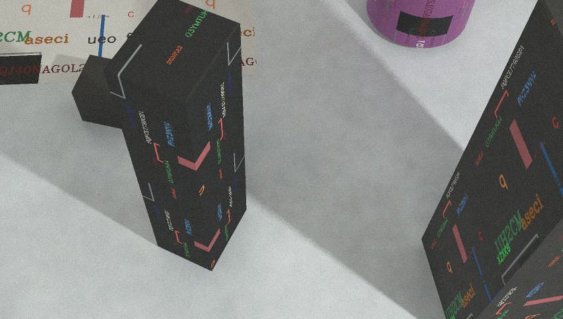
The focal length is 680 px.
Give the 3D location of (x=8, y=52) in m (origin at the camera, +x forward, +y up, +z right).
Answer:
(0.492, 0.077, -0.197)

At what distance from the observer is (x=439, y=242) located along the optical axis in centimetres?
39.2

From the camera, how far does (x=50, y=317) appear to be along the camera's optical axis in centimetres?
39.3

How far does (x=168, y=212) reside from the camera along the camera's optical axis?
0.363 metres

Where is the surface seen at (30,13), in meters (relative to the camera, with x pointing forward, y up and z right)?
(0.512, 0.109, -0.188)

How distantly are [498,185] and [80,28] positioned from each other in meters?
0.336

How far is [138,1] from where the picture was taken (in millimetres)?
521

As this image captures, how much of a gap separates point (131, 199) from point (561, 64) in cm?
28.1

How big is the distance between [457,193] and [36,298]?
0.247 meters

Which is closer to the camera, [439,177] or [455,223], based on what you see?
[455,223]

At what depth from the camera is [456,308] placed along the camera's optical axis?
1.240 feet

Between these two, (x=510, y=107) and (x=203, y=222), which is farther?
(x=203, y=222)

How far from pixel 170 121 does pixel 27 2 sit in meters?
0.298

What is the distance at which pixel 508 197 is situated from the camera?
0.961 ft

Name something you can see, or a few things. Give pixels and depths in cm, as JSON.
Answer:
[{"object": "box", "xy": [184, 125], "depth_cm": 27.8}]

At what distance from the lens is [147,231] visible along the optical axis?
1.386 feet

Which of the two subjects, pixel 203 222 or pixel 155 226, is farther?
pixel 155 226

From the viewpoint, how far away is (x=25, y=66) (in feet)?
1.595
